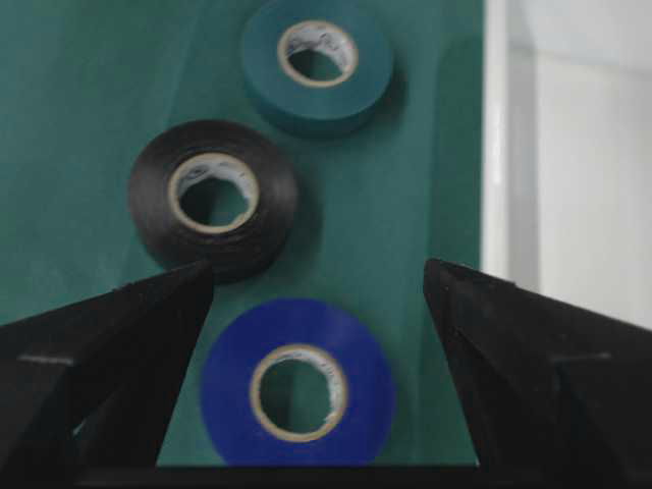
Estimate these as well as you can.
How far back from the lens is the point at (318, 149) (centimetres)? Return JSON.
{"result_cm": 30.8}
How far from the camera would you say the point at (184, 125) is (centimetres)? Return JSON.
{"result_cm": 28.2}
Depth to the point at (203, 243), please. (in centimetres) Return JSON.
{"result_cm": 26.4}
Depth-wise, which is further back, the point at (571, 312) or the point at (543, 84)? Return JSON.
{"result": "point at (543, 84)"}
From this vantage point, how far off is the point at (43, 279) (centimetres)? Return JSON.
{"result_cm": 26.9}
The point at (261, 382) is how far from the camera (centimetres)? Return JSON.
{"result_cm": 26.8}
